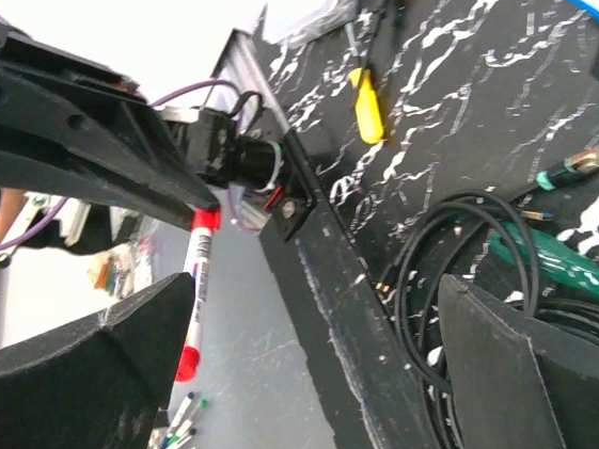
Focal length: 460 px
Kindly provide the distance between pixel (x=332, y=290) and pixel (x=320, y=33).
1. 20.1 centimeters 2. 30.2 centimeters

2.

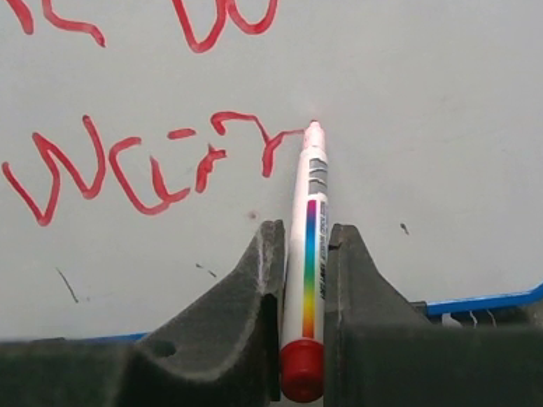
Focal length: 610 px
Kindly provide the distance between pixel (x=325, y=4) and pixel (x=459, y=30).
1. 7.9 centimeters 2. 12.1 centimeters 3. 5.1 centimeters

3.

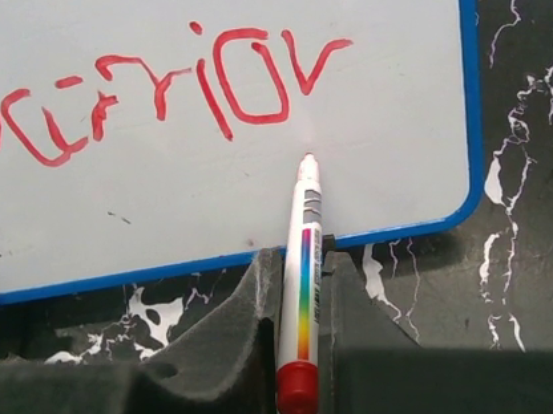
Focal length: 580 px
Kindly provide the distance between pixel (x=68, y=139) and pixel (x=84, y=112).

1.4 centimeters

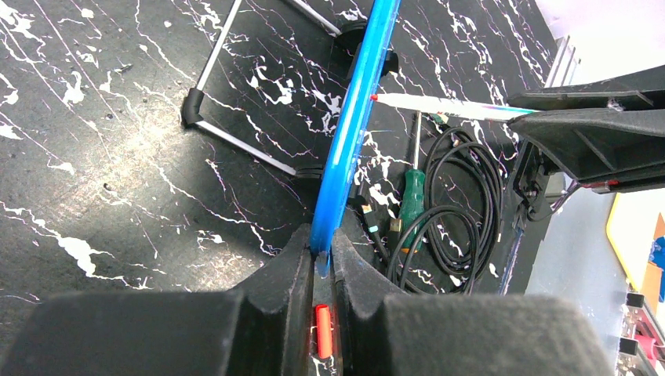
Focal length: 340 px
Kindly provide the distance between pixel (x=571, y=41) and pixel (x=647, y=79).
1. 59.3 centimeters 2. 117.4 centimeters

1.

